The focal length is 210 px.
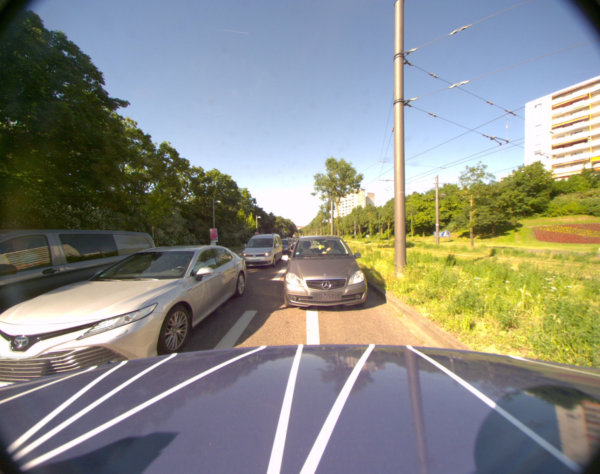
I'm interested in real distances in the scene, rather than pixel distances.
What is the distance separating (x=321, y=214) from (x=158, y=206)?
82.6 ft

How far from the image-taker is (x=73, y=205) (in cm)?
1527

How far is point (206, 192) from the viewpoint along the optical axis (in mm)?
28126

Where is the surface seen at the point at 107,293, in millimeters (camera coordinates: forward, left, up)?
(3032, 2781, -782)

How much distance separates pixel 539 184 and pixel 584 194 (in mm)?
6810

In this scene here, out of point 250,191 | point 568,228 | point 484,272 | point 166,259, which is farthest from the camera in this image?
point 250,191

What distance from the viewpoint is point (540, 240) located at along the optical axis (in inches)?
1129

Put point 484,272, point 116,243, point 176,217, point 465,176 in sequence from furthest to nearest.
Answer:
point 176,217 → point 465,176 → point 484,272 → point 116,243

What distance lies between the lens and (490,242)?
33.1 metres

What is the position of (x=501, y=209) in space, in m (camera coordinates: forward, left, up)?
(33.63, -31.99, 4.70)

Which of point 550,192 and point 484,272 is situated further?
point 550,192

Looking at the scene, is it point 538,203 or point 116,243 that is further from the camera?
point 538,203

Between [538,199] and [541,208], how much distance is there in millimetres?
2511

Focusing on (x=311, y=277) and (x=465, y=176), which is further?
(x=465, y=176)

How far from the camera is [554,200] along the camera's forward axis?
115ft

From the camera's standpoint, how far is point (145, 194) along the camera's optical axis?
20294 mm

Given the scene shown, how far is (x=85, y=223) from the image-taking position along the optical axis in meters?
14.3

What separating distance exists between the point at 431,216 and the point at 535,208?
1526cm

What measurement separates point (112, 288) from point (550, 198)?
57.4 metres

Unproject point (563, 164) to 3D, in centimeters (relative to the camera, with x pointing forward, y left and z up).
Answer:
(5863, -7295, 2072)

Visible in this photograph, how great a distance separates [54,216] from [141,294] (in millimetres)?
17439

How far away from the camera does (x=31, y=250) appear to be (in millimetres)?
3783

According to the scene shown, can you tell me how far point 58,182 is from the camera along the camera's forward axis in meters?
9.59
